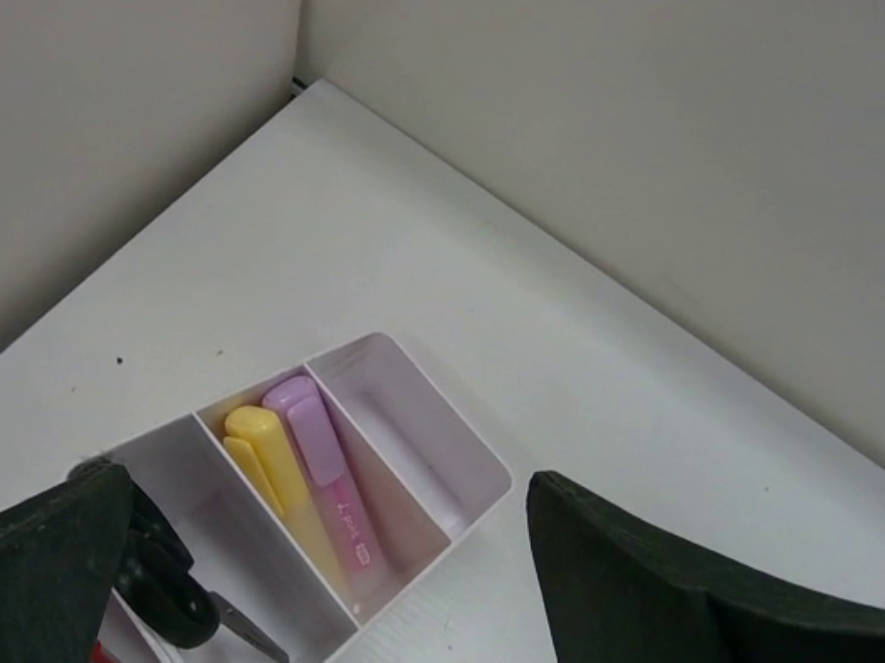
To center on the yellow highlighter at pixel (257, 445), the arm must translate left.
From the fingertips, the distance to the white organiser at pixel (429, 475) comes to 204 mm.
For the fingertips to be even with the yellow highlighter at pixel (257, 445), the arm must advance 60 mm.
